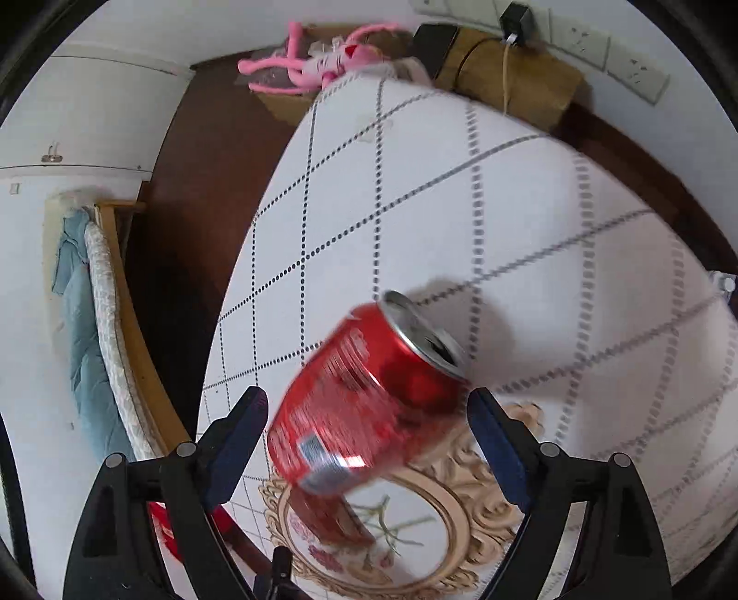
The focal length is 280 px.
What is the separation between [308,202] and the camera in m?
0.185

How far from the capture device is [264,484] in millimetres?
256

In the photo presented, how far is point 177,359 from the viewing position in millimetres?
1308

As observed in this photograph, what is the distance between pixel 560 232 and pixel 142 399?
3.163 feet

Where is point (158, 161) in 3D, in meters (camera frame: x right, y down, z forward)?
(-1.543, -1.130, 1.453)

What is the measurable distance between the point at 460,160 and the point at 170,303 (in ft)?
5.371

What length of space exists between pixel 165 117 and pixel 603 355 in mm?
2478

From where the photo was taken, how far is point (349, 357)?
11.1 cm

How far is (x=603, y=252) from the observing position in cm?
10.0

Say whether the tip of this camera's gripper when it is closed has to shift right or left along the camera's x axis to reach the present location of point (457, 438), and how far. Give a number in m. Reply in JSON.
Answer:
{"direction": "right", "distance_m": 0.051}

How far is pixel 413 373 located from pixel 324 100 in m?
0.204

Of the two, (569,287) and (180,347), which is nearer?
(569,287)

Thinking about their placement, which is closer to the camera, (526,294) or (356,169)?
(526,294)

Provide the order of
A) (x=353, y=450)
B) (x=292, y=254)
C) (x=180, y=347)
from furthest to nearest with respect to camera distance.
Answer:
(x=180, y=347) → (x=292, y=254) → (x=353, y=450)

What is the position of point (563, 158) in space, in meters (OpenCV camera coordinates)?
(0.100, -0.079, 0.102)

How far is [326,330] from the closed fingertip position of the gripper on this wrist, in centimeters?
6.9

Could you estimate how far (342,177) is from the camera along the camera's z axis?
169 millimetres

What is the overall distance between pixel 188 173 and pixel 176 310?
732mm

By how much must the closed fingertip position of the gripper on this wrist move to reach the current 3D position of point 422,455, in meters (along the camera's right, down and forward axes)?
(0.034, 0.051, 0.030)

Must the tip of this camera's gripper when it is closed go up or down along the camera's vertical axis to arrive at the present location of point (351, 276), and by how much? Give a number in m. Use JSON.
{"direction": "up", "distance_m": 0.059}

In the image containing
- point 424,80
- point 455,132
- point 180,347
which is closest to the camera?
point 455,132

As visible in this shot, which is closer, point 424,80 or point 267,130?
point 424,80

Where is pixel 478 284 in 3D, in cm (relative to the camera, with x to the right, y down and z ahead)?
(5.6, -1.5, 13.6)

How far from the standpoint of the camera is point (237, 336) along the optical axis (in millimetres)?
242

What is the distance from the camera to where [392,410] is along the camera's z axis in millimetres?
102

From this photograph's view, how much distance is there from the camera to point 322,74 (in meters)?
0.434

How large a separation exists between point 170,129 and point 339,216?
225.7cm
